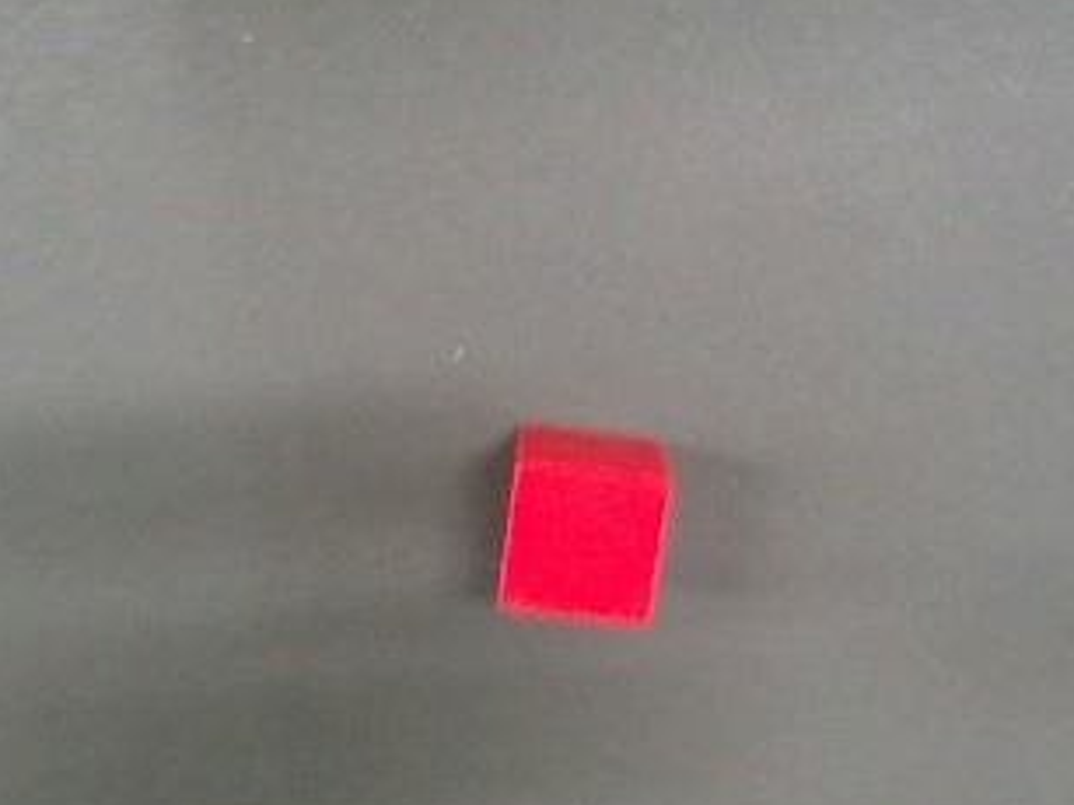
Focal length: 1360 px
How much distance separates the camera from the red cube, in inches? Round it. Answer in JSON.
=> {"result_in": 12}
